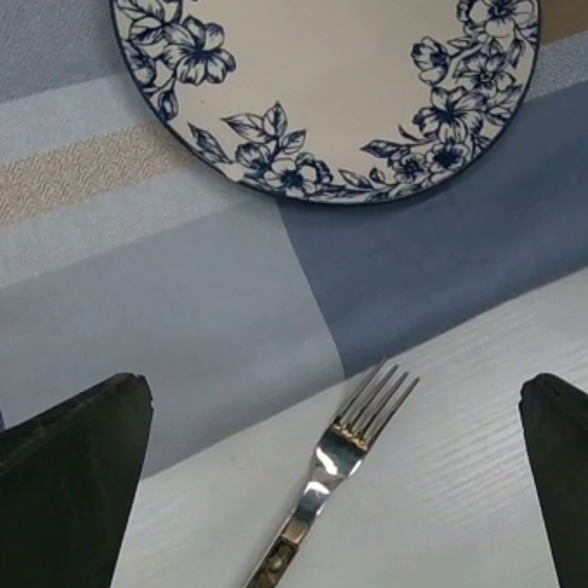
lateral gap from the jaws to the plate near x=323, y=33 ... Left 0.013 meters
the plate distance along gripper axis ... 0.248 meters
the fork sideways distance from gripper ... Left 0.013 meters
